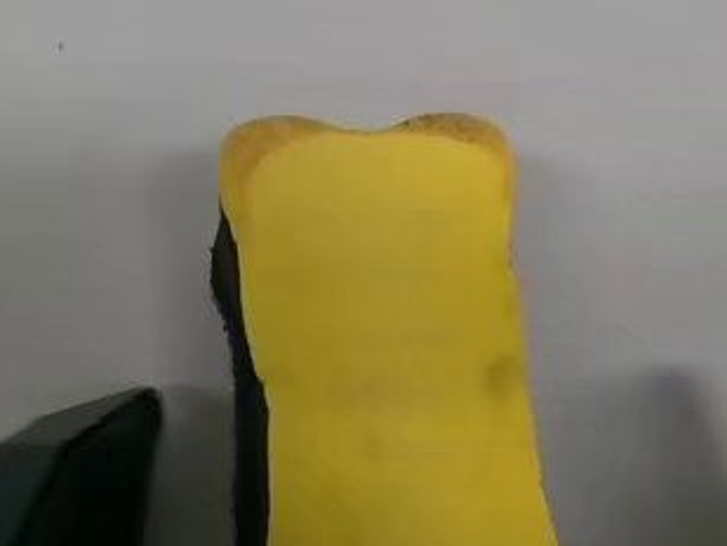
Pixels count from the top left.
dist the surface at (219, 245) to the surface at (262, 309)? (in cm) ~1.7cm
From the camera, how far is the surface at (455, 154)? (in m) ~0.110m
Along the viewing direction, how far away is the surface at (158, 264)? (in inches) ~4.8in
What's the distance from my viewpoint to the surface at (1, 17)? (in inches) ~5.5in
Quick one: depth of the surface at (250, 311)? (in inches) ~4.0in
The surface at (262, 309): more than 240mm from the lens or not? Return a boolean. False
